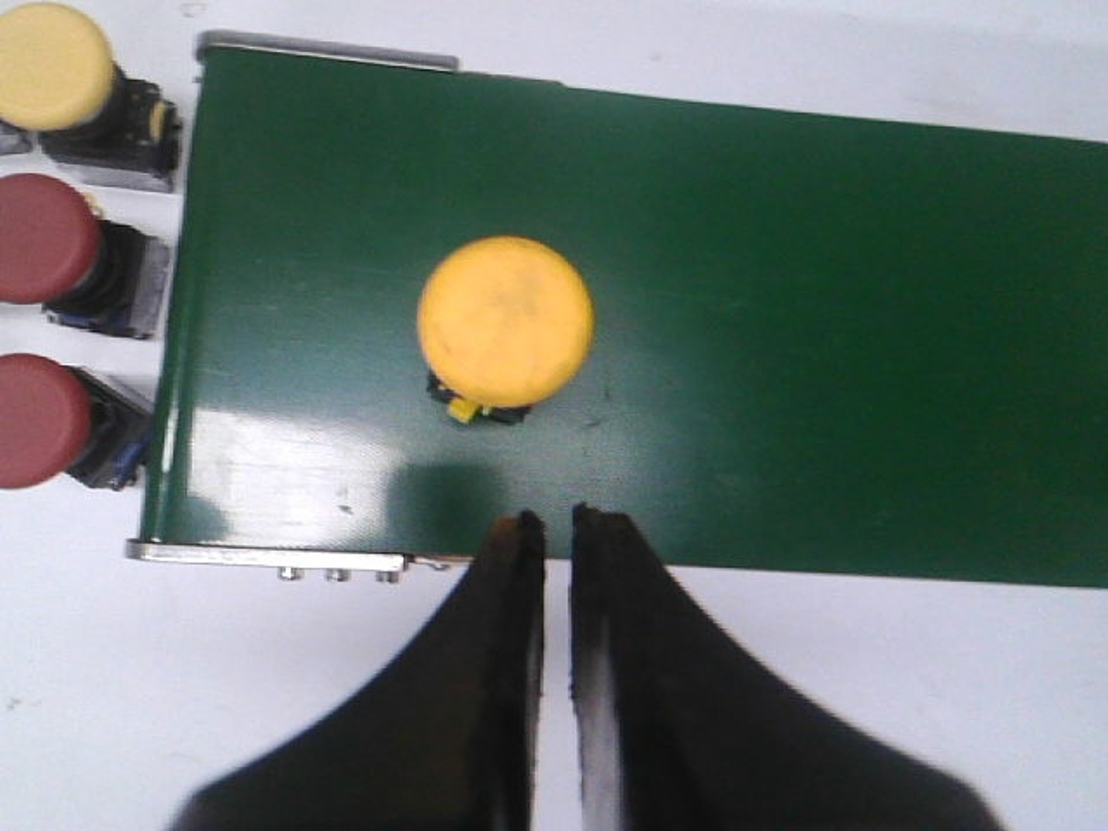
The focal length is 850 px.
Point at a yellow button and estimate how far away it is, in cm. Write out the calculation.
Pixel: (506, 310)
Opposite edges: (418, 322), (592, 322)
Apparent size = 592 - 418 = 174 px
Actual size ≈ 3.9 cm
Distance = focal length × actual size / apparent size = 850 × 3.9 / 174 = 19.1 cm
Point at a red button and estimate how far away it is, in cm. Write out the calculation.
Pixel: (44, 399)
Opposite edges: (45, 359), (45, 480)
Apparent size = 480 - 359 = 121 px
Actual size ≈ 3.3 cm
Distance = focal length × actual size / apparent size = 850 × 3.3 / 121 = 23.2 cm
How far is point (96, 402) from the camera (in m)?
0.259
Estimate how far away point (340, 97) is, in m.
0.263
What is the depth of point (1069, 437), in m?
0.282
